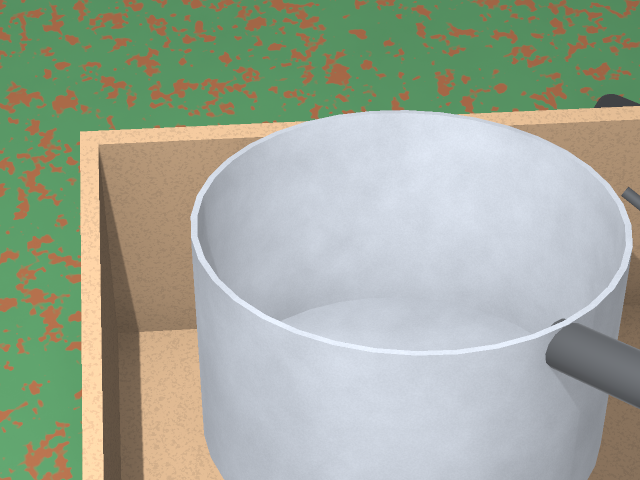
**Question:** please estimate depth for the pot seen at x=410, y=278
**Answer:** 95.9 centimetres

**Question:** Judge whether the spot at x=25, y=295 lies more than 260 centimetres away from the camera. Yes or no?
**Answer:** no

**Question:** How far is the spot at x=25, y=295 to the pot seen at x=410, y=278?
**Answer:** 24.6 centimetres

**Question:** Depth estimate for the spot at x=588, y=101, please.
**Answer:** 117.3 centimetres

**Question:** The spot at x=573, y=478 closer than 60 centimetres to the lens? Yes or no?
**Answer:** no

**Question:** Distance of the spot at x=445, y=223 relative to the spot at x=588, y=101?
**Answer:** 27.2 centimetres

